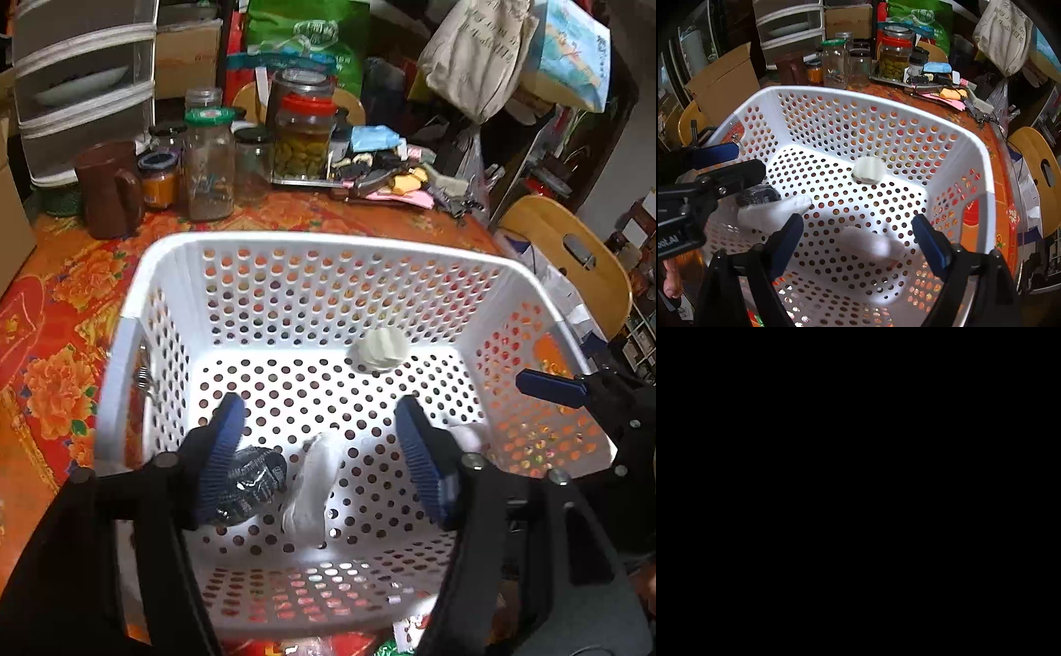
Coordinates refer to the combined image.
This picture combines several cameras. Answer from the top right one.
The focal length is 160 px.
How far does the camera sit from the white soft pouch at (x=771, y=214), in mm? 165
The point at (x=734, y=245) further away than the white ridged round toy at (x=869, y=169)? nope
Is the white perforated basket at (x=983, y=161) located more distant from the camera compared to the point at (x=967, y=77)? nope
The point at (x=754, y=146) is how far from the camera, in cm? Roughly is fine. 20
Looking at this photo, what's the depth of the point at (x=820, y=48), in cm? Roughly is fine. 36
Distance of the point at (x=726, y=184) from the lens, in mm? 68
